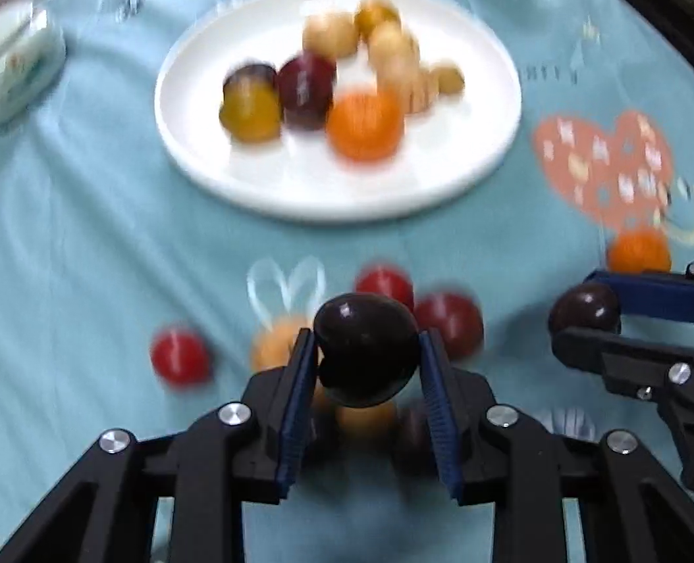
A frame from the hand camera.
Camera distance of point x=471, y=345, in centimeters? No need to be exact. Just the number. 18
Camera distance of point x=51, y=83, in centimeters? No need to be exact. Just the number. 28
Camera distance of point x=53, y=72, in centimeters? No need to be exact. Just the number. 27
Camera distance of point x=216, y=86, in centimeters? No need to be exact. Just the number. 26
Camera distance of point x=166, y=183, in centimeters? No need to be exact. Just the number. 24
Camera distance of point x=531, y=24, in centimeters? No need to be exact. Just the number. 31
